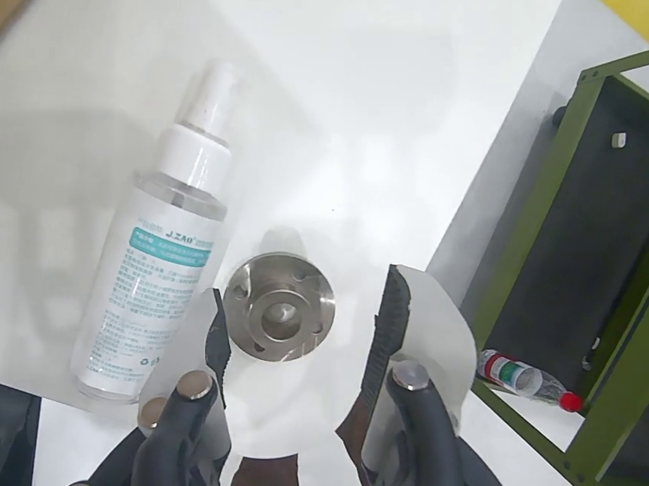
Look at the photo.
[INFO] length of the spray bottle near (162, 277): 14.6cm
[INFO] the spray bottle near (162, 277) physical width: 3.9cm
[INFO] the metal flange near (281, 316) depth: 17.2cm
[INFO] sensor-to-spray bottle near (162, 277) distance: 14.5cm
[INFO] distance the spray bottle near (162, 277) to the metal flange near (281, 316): 5.6cm
